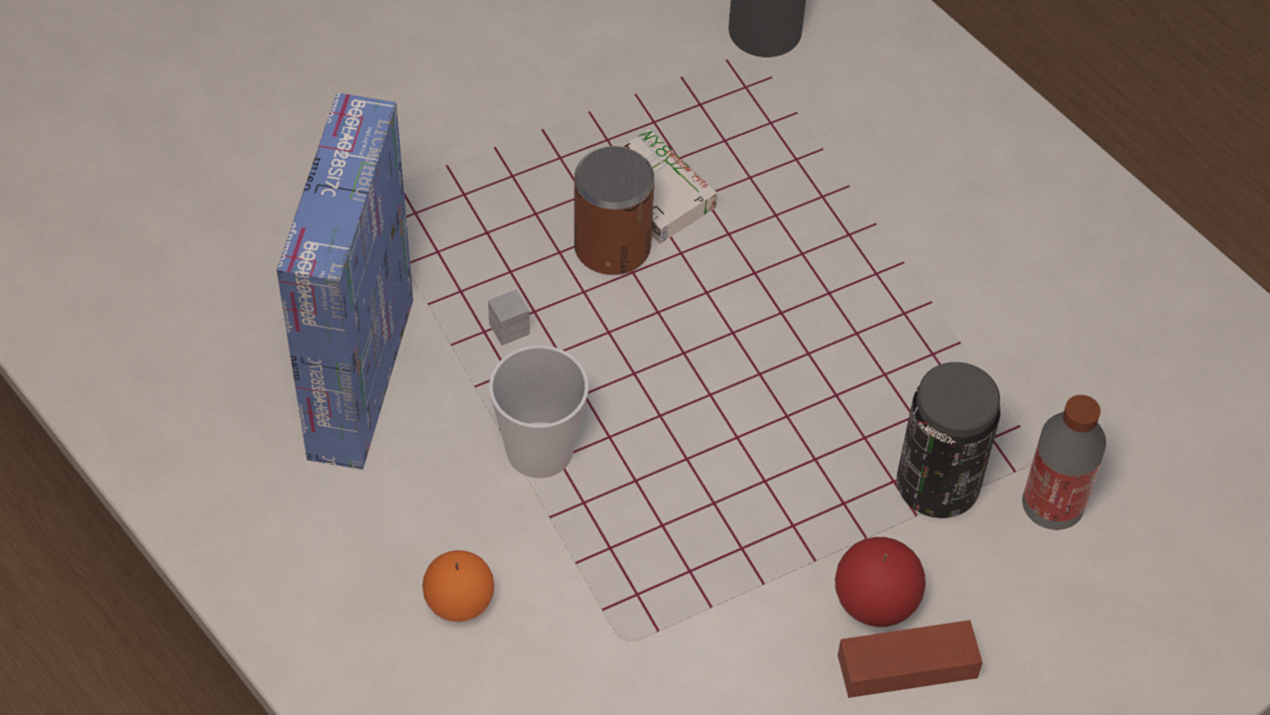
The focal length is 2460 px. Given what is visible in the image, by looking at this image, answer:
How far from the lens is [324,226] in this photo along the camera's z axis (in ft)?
6.567

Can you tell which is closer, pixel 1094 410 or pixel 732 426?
pixel 1094 410

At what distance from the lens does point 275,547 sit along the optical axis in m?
2.161

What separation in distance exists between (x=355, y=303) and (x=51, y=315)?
39.7 centimetres

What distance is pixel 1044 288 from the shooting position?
2.342 m

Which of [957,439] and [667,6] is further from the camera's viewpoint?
[667,6]

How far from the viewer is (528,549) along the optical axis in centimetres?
216.6

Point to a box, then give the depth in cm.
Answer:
(347, 280), 200.4 cm

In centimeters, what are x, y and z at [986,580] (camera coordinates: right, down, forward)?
(30.8, 19.5, 216.0)

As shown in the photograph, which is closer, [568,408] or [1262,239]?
[568,408]

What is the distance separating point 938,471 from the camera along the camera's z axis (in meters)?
2.125

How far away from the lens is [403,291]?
88.82 inches

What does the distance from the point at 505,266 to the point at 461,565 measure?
1.190 feet

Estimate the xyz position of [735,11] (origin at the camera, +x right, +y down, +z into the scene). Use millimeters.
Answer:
(101, -347, 2472)

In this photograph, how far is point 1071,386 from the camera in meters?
2.278

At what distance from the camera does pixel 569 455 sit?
2195 millimetres

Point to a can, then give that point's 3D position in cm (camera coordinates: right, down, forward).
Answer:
(613, 210), at (-1.9, -13.5, 224.9)

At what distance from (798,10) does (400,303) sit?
524 mm

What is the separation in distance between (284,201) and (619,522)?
19.00 inches
